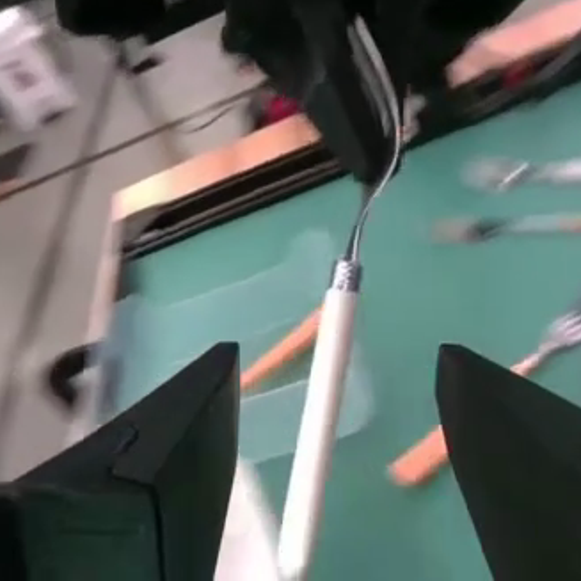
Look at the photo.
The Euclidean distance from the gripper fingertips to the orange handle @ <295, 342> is 34.2 cm.
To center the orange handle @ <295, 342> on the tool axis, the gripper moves 0.5 cm to the left and 15.3 cm down.
